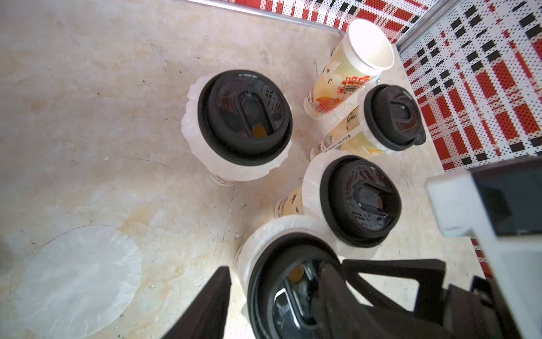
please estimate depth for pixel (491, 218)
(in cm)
Approximately 8.7 cm
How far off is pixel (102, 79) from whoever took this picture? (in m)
Approximately 0.305 m
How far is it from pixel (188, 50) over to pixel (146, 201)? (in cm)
Approximately 27.7 cm
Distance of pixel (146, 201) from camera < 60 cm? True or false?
True
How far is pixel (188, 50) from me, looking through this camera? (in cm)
Approximately 37.3 cm
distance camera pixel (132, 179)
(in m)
Approximately 0.284 m
